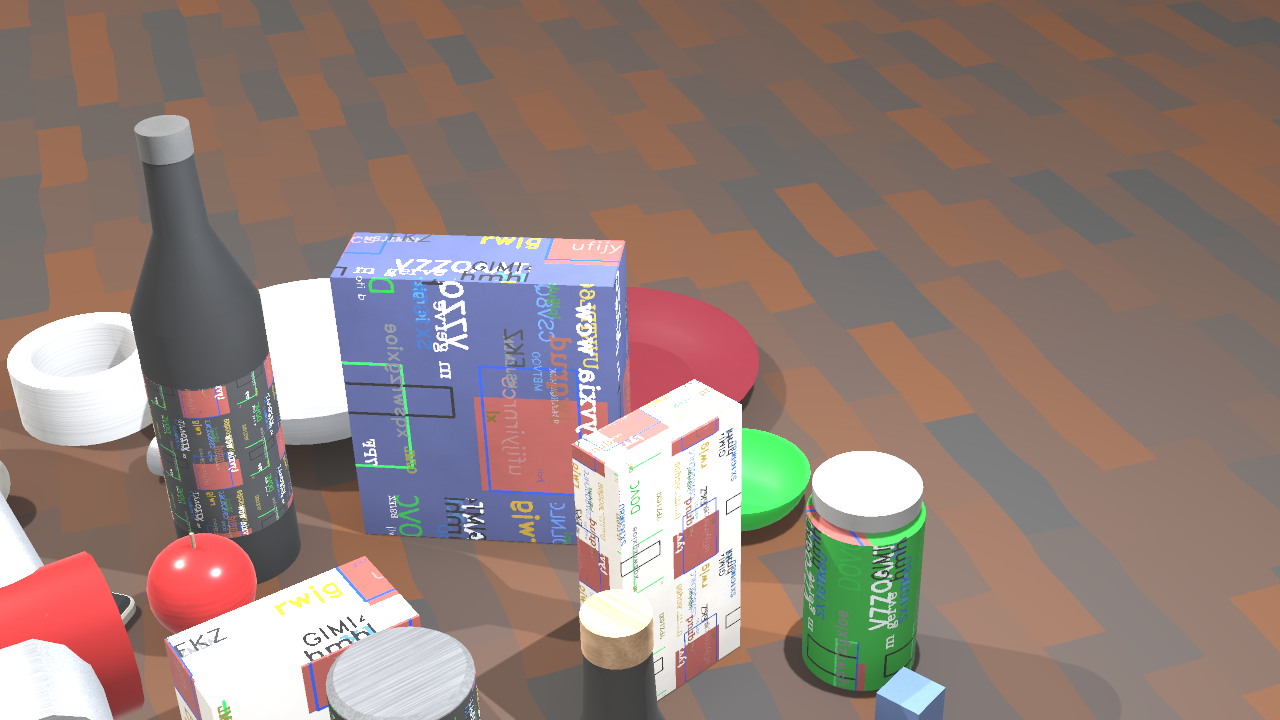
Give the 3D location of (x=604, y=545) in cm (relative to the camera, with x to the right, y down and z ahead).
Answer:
(-1.9, 10.0, 90.5)

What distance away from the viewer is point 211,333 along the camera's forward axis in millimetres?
974

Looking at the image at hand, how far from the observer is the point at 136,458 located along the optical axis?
1.20m

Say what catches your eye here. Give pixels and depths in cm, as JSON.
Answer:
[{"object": "jar", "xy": [862, 569], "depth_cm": 92.0}, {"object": "bottle", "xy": [208, 367], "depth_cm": 98.4}]

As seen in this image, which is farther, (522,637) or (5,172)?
(5,172)

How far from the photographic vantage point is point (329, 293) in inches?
51.25

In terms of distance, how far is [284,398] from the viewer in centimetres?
125.0

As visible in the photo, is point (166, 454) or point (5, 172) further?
point (5, 172)

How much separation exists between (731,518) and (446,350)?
209 millimetres

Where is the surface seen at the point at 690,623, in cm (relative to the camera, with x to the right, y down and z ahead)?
(2.9, 15.1, 96.5)

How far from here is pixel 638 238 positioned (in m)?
1.46

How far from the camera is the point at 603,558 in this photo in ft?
2.99

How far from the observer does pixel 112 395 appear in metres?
1.20

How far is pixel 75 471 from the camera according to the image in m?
1.18

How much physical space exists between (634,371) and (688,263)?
7.15 inches

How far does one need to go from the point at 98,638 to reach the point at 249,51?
1328 millimetres

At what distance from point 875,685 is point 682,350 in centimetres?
39.1

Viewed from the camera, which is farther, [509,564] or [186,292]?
[509,564]
